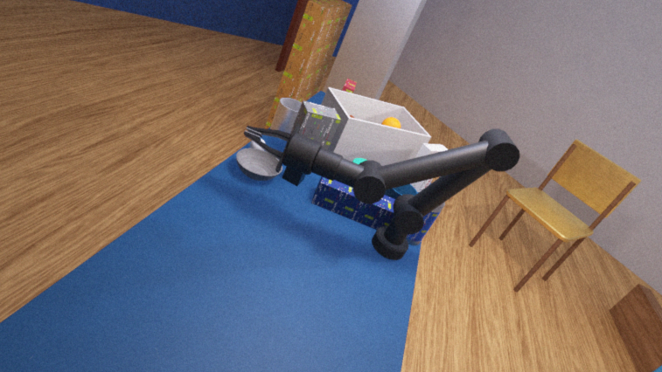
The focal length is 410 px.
- please estimate depth for the bowl located at <257, 164>
Measure in cm. Digits only.
= 107.5
- what depth is the box located at <350, 206> at
Measure in cm. Digits only.
= 102.7
- How much distance lies between the box located at <350, 206> and the bowl located at <257, 164>, point to point? Measure in cm. Digits only.
= 26.9
- depth from camera for pixel <402, 154>
Measure in cm. Digits only.
= 128.3
- Nearer to camera: pixel <459, 175>, or pixel <371, 94>?
= pixel <459, 175>
- What is the depth value of pixel <326, 188>? Measure in cm. Digits only.
= 100.9
